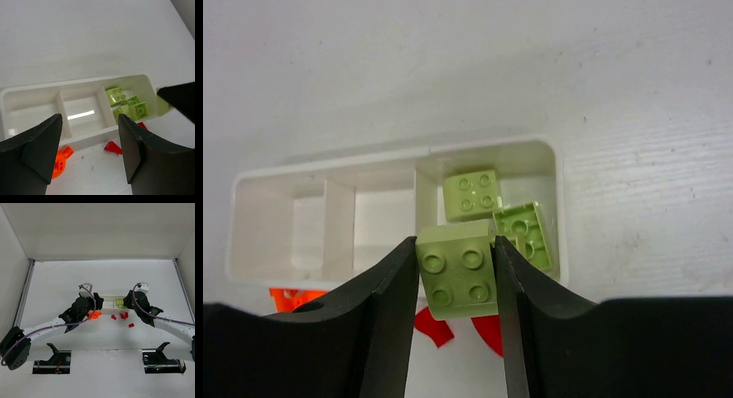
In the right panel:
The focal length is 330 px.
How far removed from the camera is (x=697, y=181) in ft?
0.71

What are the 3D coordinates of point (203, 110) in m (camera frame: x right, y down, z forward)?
(-0.348, -0.119, 0.423)

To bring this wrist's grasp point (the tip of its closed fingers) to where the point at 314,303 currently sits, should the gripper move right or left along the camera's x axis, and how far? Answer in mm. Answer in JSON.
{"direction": "left", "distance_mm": 31}

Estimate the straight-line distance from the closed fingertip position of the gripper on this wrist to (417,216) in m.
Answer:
0.10

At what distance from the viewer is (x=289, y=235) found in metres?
0.33

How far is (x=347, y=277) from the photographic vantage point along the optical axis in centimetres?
28.8

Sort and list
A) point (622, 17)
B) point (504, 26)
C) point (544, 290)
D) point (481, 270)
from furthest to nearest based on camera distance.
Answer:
point (504, 26)
point (622, 17)
point (481, 270)
point (544, 290)

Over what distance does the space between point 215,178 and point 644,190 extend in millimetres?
465

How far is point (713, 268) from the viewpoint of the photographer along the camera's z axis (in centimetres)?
20.7

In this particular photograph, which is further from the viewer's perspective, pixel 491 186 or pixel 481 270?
pixel 491 186

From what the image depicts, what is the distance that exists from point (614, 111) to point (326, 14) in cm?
32.5

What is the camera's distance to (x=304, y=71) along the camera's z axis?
362 millimetres

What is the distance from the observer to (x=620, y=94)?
240 millimetres

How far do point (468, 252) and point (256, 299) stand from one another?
323mm

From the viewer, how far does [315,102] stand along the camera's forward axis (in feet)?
1.15

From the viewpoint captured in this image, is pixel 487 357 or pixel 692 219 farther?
pixel 487 357

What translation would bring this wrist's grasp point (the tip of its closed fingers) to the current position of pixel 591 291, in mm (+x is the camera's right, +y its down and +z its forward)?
(92, 45, 82)

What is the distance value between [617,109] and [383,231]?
216mm

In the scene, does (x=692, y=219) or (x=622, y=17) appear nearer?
(x=692, y=219)

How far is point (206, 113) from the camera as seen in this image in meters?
0.42

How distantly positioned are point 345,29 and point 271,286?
0.27 metres

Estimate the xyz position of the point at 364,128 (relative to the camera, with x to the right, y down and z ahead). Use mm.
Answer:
(-103, -71, 321)

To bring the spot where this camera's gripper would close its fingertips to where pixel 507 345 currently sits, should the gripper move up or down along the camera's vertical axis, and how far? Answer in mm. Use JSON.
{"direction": "down", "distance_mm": 25}

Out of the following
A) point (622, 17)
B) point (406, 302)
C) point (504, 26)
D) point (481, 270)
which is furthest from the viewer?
point (504, 26)

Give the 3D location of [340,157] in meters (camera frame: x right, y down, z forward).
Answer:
(-0.129, -0.044, 0.328)

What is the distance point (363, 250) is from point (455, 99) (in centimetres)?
15.9

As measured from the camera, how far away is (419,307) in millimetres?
267
